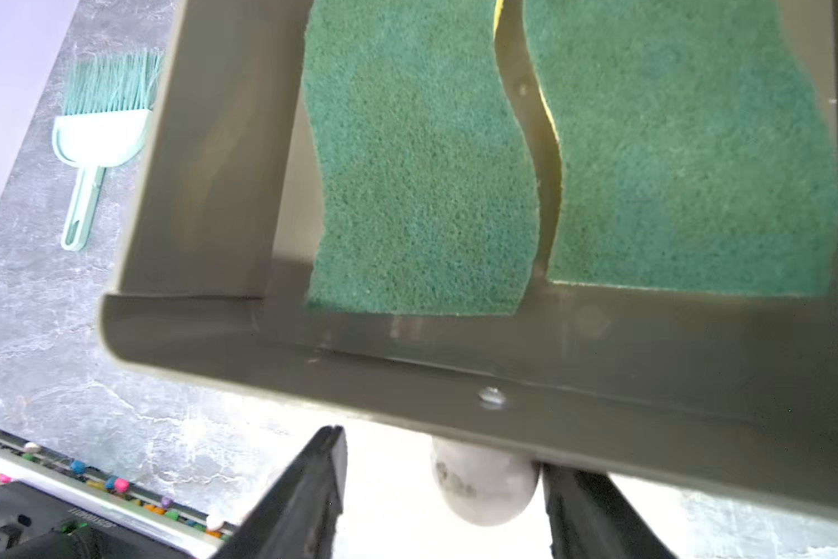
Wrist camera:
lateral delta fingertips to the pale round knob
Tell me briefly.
Just about 0.9 cm to the right.
